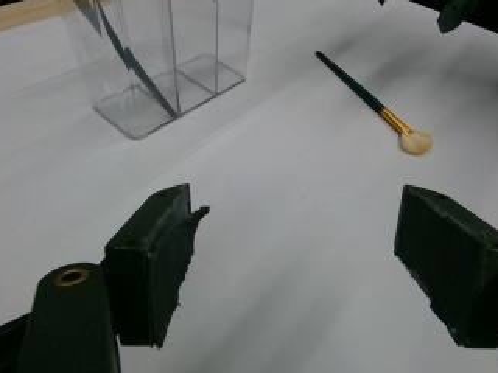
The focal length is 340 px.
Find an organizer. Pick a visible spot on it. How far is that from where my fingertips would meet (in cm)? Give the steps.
Where the fingertips would meet: pixel (294, 209), depth ≈ 11.4 cm
Organizer: pixel (162, 48), depth ≈ 22.1 cm
Ahead = object depth - fingertip depth = 22.1 - 11.4 = 10.7 cm
Right of the fingertips ≈ -7.8 cm
Down from the fingertips ≈ -9.8 cm
Distance = sqrt(ahead^2 + right^2 + down^2) = sqrt(10.7^2 + (-7.8)^2 + (-9.8)^2) = 16.5 cm
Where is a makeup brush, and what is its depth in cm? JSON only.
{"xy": [416, 142], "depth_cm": 27.9}
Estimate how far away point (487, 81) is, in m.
0.372
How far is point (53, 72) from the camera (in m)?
0.292
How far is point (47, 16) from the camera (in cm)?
39.3
